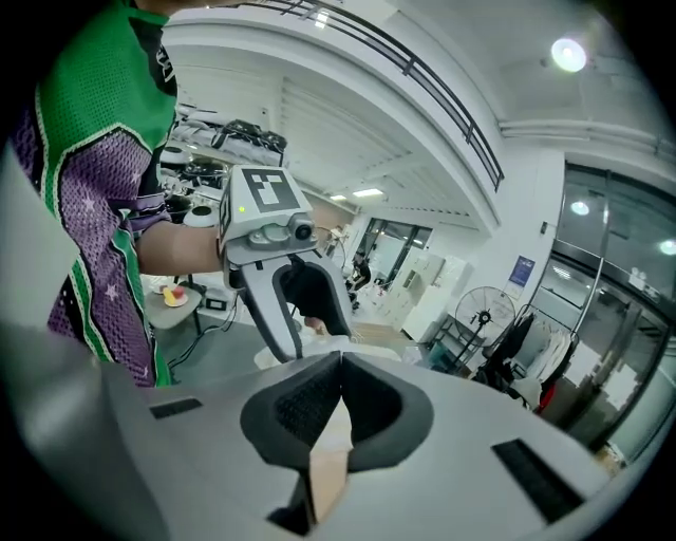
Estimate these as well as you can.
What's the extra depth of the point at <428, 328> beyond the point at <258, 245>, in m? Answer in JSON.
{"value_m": 2.43}

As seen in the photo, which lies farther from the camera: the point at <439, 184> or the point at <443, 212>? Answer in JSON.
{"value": "point at <443, 212>"}

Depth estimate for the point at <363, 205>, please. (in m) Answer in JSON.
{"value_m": 5.63}

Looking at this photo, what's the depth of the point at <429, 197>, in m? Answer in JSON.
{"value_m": 2.93}

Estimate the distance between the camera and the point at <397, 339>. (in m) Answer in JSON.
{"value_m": 2.73}

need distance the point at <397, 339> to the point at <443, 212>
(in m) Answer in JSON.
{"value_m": 3.04}

